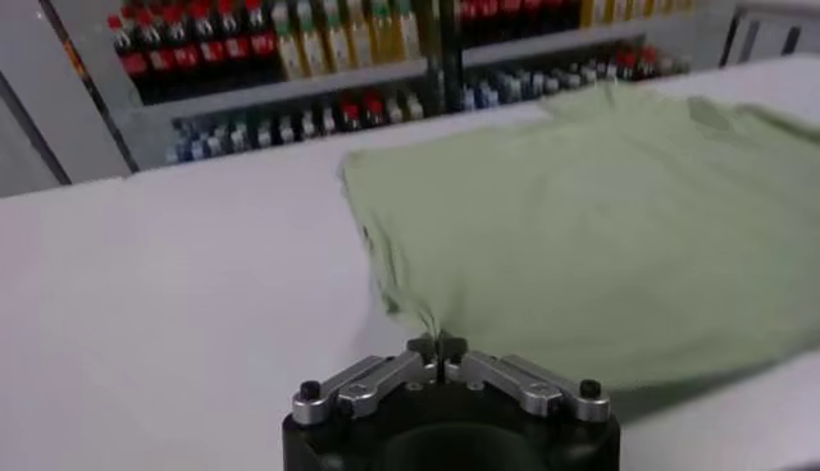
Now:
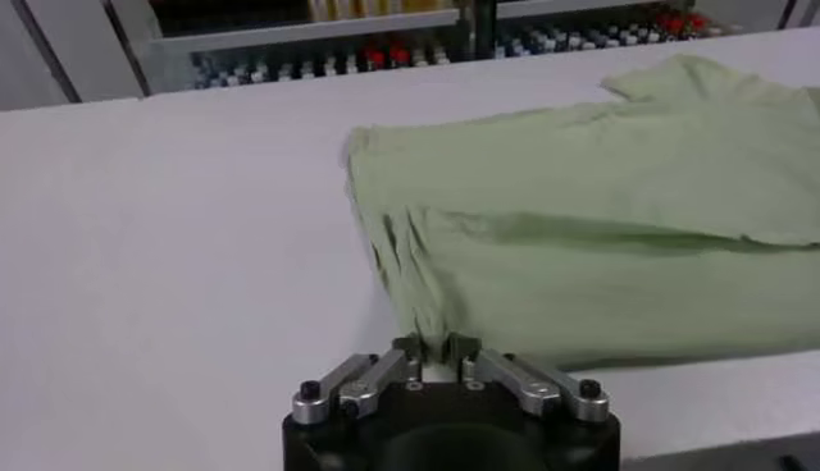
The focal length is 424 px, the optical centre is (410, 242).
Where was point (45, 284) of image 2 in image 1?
[49, 381]
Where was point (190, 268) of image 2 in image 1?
[192, 351]
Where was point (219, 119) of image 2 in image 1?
[208, 193]
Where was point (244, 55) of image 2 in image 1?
[223, 116]
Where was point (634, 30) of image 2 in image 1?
[593, 65]
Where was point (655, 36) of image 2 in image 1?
[613, 69]
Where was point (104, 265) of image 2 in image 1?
[107, 355]
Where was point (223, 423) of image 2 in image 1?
out of view
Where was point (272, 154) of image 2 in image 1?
[262, 225]
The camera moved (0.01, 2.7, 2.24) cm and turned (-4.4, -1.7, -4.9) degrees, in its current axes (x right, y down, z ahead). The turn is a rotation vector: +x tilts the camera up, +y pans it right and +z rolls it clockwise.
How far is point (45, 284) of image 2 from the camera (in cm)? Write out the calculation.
Match in image 1: (49, 381)
Lens distortion: small
Corrected for the turn = (49, 381) rotated by (4.4, 1.7, 4.9) degrees = (68, 314)
Parallax in y = 314 − 284 = 30 px
Pixels from centre = 314 − 242 = 72 px
Depth = (focal length × move down − pixels from centre × move ahead) / parallax = (424 × 2.7 − 72 × 2.24) / 30 = (1144.8 − 161.28) / 30 = 983.52 / 30 = 32.8 cm
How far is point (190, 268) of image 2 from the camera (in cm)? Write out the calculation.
Match in image 1: (192, 351)
Lens distortion: small
Corrected for the turn = (192, 351) rotated by (4.4, 1.7, 4.9) degrees = (204, 298)
Parallax in y = 298 − 268 = 30 px
Pixels from centre = 298 − 242 = 56 px
Depth = (focal length × move down − pixels from centre × move ahead) / parallax = (424 × 2.7 − 56 × 2.24) / 30 = (1144.8 − 125.44) / 30 = 1019.36 / 30 = 34.0 cm
